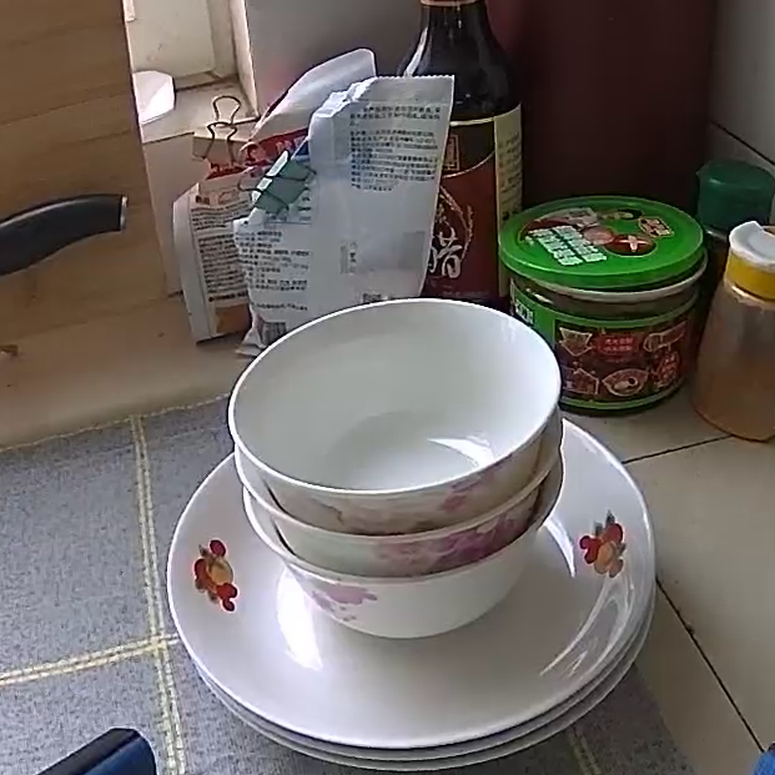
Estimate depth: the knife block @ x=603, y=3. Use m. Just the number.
0.414
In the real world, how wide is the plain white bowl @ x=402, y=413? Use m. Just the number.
0.106
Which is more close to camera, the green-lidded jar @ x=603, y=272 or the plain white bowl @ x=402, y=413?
plain white bowl
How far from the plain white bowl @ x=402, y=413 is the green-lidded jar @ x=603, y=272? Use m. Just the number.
0.134
